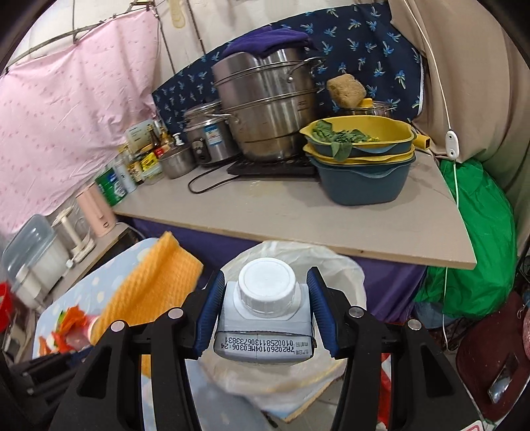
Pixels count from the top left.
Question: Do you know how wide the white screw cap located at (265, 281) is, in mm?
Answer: 27

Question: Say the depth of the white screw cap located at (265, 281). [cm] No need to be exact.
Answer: 10

